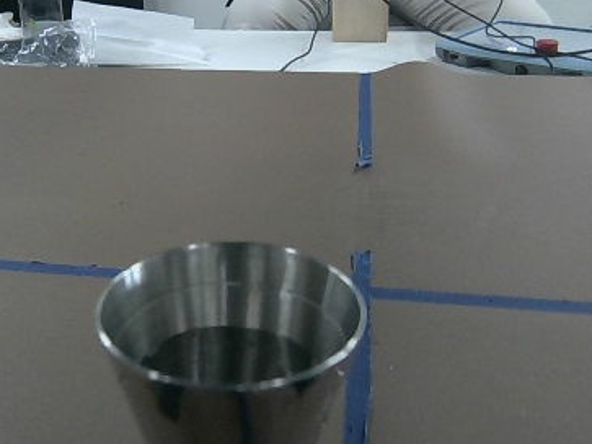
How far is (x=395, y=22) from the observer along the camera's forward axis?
65.66 inches

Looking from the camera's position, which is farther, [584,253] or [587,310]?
[584,253]

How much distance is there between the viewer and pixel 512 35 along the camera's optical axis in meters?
1.21

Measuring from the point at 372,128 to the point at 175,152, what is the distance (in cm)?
15.3

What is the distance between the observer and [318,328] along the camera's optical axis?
146 millimetres

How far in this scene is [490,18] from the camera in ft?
4.77

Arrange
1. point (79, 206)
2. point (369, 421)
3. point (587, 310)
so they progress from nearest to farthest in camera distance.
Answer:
point (369, 421) < point (587, 310) < point (79, 206)

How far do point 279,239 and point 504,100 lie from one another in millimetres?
315

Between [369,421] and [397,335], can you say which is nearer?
[369,421]

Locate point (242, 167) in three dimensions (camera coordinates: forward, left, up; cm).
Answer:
(50.8, 3.6, 3.7)

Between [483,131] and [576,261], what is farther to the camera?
[483,131]

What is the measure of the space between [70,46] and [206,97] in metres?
0.46

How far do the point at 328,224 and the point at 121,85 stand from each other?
33.8 centimetres

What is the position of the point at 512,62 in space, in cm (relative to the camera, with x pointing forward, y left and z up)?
(109.5, -30.2, 22.4)

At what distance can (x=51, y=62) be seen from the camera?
1012 millimetres

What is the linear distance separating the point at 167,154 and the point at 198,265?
38.7 centimetres

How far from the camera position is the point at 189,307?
0.15 m

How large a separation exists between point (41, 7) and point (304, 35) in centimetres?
47.4

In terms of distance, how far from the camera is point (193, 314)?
0.15 m

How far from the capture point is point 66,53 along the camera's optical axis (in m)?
1.03

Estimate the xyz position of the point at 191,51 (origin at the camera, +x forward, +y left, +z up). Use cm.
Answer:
(118.7, 16.6, 27.2)

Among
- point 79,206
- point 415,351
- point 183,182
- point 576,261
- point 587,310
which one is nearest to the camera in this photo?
point 415,351

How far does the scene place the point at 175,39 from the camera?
119.1cm
